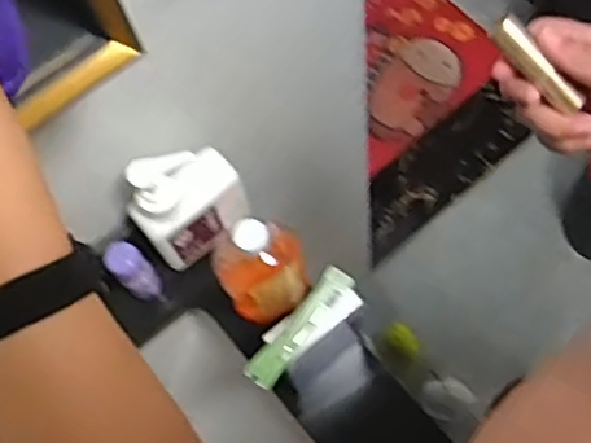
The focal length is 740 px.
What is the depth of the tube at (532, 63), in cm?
46.5
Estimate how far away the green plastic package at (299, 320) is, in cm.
63.1
